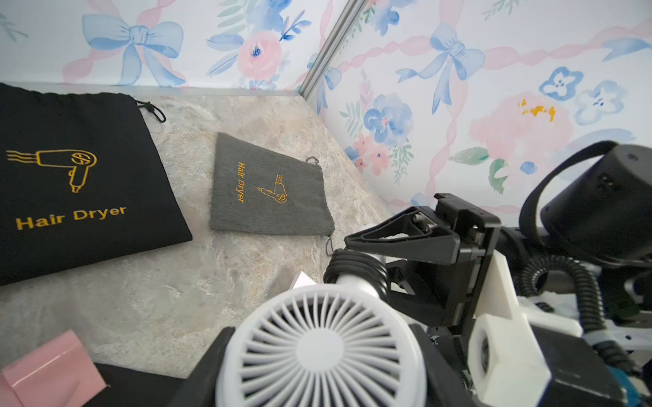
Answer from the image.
closer to fingertips, the grey pouch at (268, 190) vs the pink hair dryer at (53, 366): The pink hair dryer.
